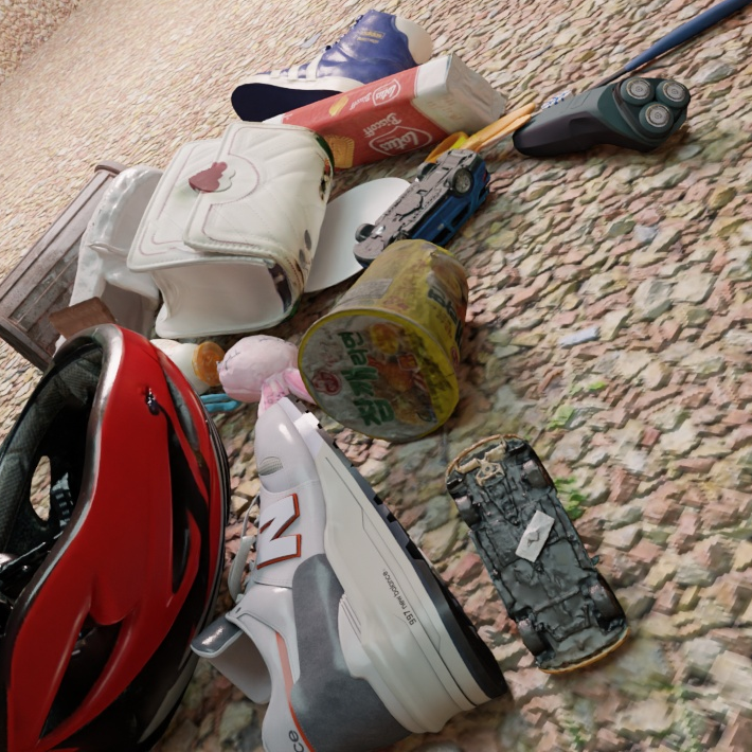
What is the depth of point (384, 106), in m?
0.84
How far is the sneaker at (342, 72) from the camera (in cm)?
99.0
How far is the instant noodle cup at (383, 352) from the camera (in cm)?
61.4
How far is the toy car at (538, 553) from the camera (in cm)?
45.7
